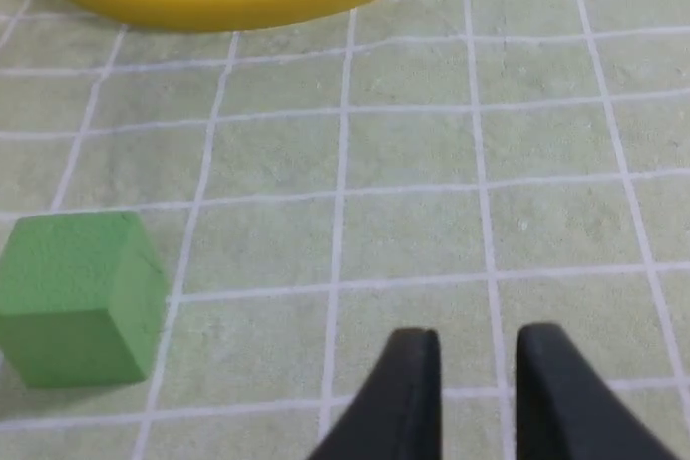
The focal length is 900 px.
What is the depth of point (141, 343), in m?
0.252
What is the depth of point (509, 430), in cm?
23.7
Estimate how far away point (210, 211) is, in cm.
30.2
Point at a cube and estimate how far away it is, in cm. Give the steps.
Location: (75, 296)
Edge pixels: (68, 214), (77, 386)
Span in pixels = √((77 - 68)² + (386 - 214)²) = 172 px
True span ≈ 4.8 cm
Depth = focal length × true span / span in pixels = 900 × 4.8 / 172 = 25.1 cm
